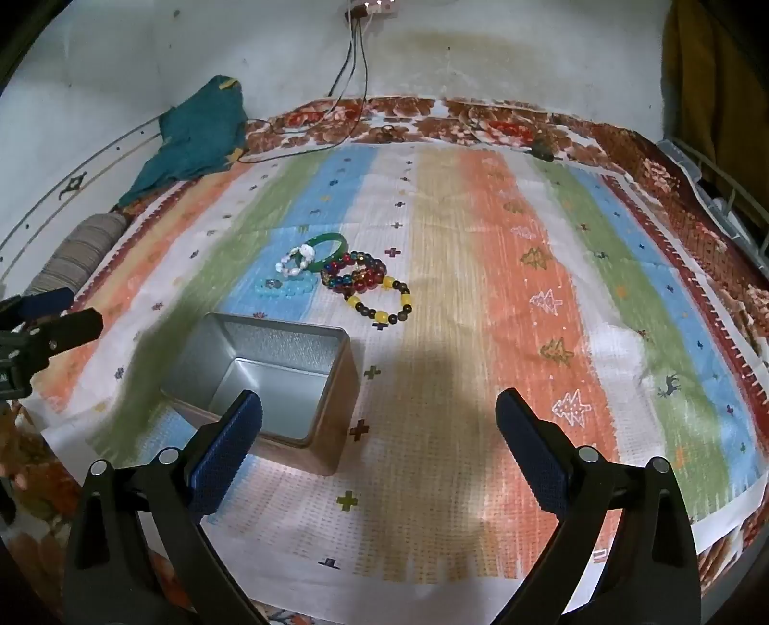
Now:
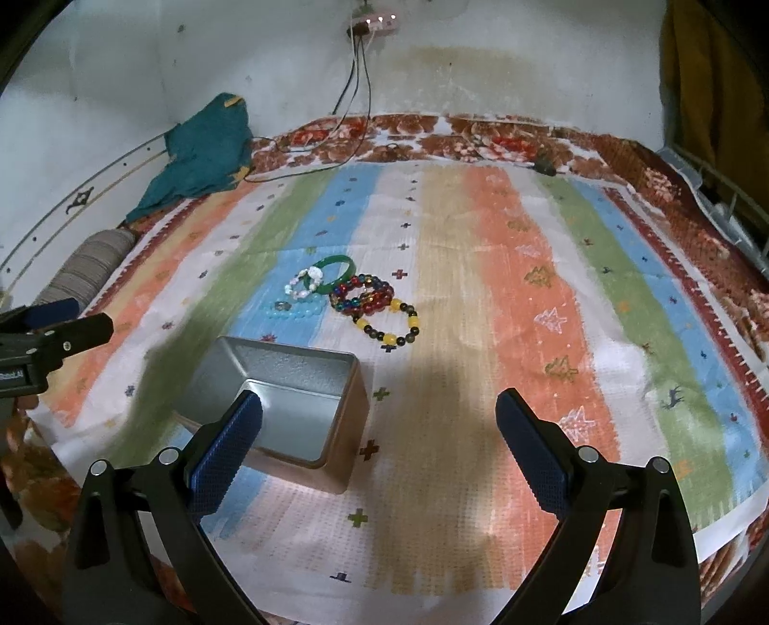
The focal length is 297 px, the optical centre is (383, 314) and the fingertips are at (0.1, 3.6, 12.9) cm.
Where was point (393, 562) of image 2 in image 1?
[384, 548]
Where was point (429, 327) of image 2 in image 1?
[422, 305]
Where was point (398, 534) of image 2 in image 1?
[389, 519]
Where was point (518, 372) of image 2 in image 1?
[513, 354]
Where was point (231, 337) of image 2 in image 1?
[220, 314]
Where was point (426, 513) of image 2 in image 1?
[418, 497]
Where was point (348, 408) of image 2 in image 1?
[337, 386]
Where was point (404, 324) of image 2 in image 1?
[397, 302]
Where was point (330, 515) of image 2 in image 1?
[319, 498]
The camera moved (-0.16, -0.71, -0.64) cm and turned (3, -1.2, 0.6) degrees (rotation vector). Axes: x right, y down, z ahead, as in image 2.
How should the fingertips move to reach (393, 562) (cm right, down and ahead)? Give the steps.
In image 1: (384, 548)
Lens distortion: too large to triangulate
Depth by eye ≈ 15.1 cm
Right of the camera ≈ 0.7 cm
Down from the camera ≈ 17.2 cm
From the fingertips = (right, down, depth) − fingertips = (0.7, 17.2, 15.1) − (0.1, 3.6, 12.9) = (0.6, 13.6, 2.2) cm
Would the fingertips close on that exact spot? no
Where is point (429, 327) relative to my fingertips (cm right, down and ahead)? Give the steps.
In image 1: (422, 305)
Lens distortion: small
Without the rotation = (422, 305) rotated by (-3, 1.2, -0.6) degrees = (428, 320)
Parallax in y = 320 − 327 = -7 px, too small to triangulate
Depth by eye ≈ 31.7 cm
Right of the camera = (x − centre x) × depth ÷ focal length = (429 − 383) × 31.7 ÷ 297 = 4.9 cm
Down from the camera = (y − centre y) × depth ÷ focal length = (327 − 314) × 31.7 ÷ 297 = 1.4 cm
From the fingertips = (right, down, depth) − fingertips = (4.9, 1.4, 31.7) − (0.1, 3.6, 12.9) = (4.8, -2.2, 18.8) cm
Would the fingertips close on that exact spot? no
